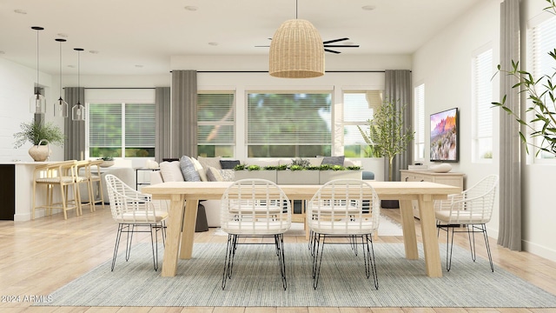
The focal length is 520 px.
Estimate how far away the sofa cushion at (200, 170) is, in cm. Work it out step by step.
Edges: (193, 157), (206, 181)
Real span ~ 37.6 cm
Span in pixels = sqrt((206 - 193)**2 + (181 - 157)**2) = 27 px
Distance from the camera = focal length * real span / span in pixels = 520 * 37.6 / 27 = 724.1 cm
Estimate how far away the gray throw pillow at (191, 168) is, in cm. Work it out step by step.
Edges: (183, 155), (193, 181)
Real span ~ 35.3 cm
Span in pixels = sqrt((193 - 183)**2 + (181 - 155)**2) = 28 px
Distance from the camera = focal length * real span / span in pixels = 520 * 35.3 / 28 = 655.6 cm
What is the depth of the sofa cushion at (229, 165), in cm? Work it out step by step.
Edges: (220, 164), (240, 164)
Real span ~ 35.7 cm
Span in pixels = 240 - 220 = 20 px
Distance from the camera = focal length * real span / span in pixels = 520 * 35.7 / 20 = 928.2 cm
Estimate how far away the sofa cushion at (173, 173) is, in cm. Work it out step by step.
Edges: (160, 171), (181, 171)
Real span ~ 25.5 cm
Span in pixels = 181 - 160 = 21 px
Distance from the camera = focal length * real span / span in pixels = 520 * 25.5 / 21 = 631.4 cm
